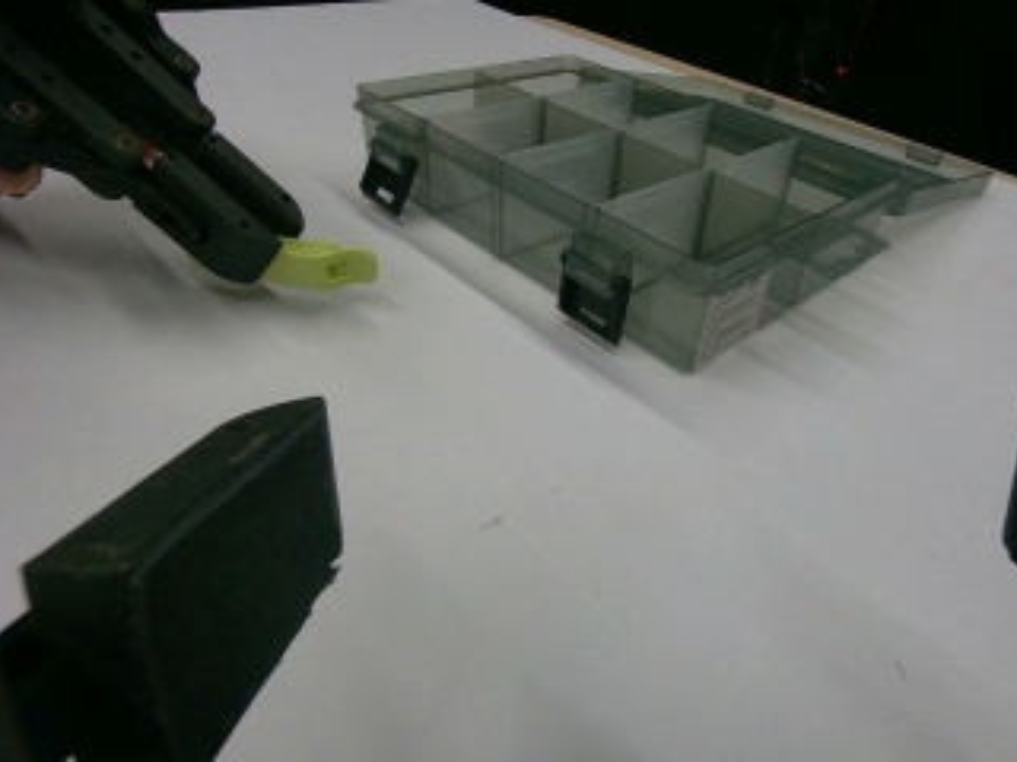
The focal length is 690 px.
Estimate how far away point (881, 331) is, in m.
0.258
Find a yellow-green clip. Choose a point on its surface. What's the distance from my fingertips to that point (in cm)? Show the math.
Where the fingertips would meet: pixel (667, 420), depth ≈ 11.2 cm
Yellow-green clip: pixel (316, 261), depth ≈ 21.9 cm
Forward = object depth − fingertip depth = 21.9 − 11.2 = 10.7 cm
Right of the fingertips ≈ -10.3 cm
Down from the fingertips ≈ -4.4 cm
Total distance = √(forward² + right² + down²) = √(10.7² + (-10.3)² + (-4.4)²) = 15.5 cm
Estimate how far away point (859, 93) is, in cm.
169.0
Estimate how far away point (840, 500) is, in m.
0.189
